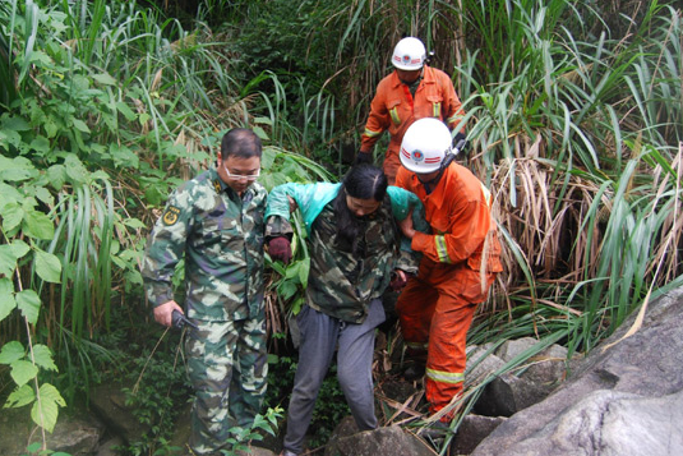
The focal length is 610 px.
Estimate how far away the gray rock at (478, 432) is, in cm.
276.6
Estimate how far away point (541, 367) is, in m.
3.08
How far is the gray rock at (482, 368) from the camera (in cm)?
325.0
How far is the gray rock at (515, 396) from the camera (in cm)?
295.9
